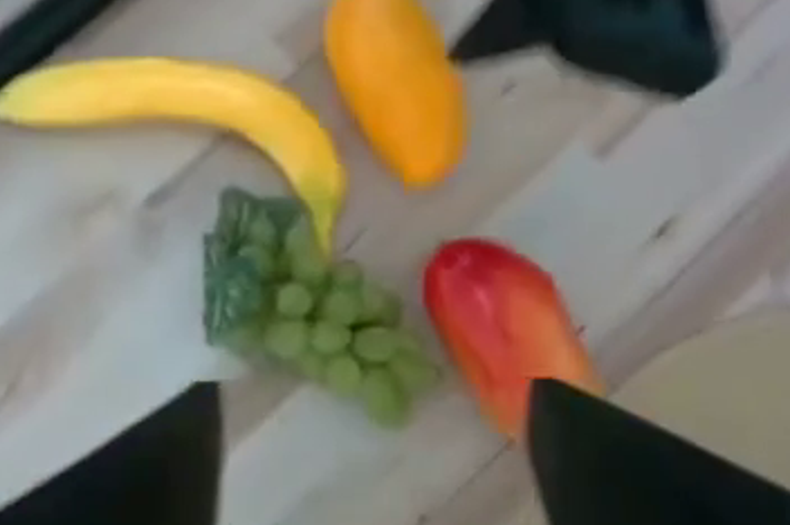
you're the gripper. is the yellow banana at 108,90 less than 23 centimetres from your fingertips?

nope

